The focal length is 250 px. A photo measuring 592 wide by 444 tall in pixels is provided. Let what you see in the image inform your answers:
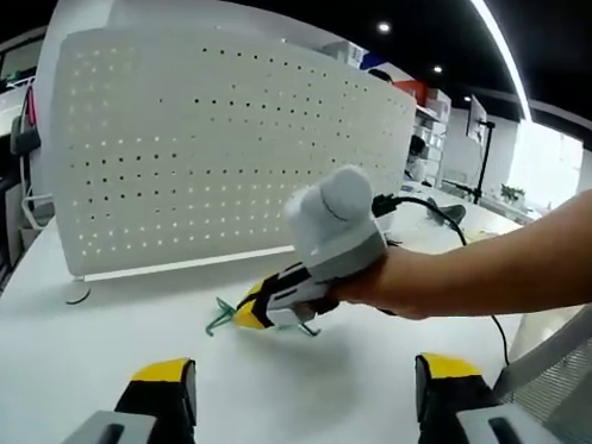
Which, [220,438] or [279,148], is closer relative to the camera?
[220,438]

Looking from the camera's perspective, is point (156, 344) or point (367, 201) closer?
point (367, 201)

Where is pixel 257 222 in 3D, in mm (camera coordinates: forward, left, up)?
(425, 65, 0)

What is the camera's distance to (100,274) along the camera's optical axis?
11.76 inches

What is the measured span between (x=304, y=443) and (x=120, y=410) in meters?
0.17

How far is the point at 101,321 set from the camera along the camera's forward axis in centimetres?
22.6

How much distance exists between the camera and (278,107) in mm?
367

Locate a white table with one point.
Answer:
[57,368]

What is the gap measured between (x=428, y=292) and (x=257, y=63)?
364mm

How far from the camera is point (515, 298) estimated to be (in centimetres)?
12.5

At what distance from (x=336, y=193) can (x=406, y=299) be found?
0.10 metres

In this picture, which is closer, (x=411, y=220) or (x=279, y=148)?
(x=279, y=148)

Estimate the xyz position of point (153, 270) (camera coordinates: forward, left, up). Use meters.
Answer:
(0.348, 0.227, -0.073)

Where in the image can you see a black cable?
[428,205]

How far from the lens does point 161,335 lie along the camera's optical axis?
0.778 feet

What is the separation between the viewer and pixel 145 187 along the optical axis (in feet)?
1.00

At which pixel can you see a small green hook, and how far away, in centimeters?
(220, 318), 27.8 centimeters

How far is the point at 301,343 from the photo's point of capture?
0.870 feet

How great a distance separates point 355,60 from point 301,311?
126.72 inches

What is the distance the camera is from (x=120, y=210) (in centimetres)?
29.2
